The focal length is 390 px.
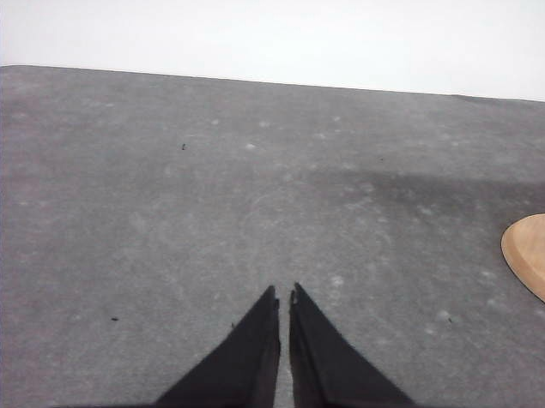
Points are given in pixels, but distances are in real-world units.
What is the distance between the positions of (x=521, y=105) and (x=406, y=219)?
1.681 ft

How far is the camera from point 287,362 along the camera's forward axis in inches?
9.16

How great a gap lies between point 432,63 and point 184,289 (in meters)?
0.621

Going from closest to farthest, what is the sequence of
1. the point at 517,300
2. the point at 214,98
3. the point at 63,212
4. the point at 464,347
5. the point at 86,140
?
1. the point at 464,347
2. the point at 517,300
3. the point at 63,212
4. the point at 86,140
5. the point at 214,98

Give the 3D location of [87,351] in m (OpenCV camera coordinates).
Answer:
(-0.106, 0.085, 0.230)

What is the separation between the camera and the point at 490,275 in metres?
0.309

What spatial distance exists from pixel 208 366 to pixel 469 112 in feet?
2.242

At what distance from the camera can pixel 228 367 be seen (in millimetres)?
80

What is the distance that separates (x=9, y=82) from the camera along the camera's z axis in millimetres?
594

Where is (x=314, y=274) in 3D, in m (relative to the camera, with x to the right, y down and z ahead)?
(0.032, 0.054, 0.295)

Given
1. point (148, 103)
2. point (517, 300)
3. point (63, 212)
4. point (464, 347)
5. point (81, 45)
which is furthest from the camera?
point (81, 45)

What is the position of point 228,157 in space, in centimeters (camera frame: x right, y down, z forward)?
(-5.0, -5.4, 44.7)

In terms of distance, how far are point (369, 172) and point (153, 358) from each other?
1.003 feet

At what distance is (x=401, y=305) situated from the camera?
10.83 inches

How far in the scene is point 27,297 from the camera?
25.9 cm

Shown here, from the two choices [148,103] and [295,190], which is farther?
[148,103]

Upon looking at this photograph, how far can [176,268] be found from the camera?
0.953 feet

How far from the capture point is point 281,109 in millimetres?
591

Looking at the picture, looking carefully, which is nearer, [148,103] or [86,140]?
[86,140]

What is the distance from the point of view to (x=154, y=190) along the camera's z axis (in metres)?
0.377

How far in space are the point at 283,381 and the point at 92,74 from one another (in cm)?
61.9

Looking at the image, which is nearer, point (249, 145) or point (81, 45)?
point (249, 145)

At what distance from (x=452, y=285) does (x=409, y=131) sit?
1.029 ft
